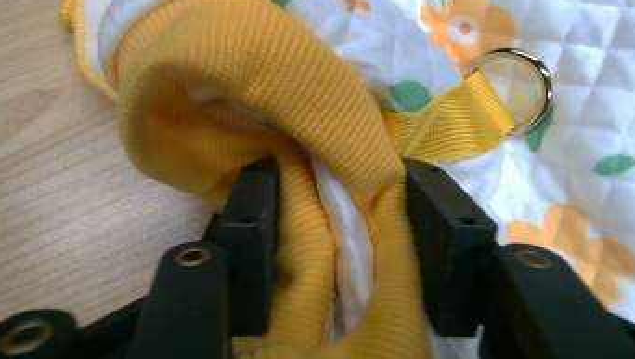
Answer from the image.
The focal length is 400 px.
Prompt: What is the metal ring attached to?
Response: a yellow strap

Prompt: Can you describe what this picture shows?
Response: A black two-jawed gripper is at the yellow ribbed edge of a white quilted fabric item with orange flowers and green leaves, lying on a light wood-grain surface.

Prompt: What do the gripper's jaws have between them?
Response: yellow ribbed fabric

Prompt: If I'm looking through this camera, how far away is the bunched yellow ribbed cuff @ <277, 67>? A rough figure will do. Reply in plain English.
Response: Estimated at 71 millimeters.

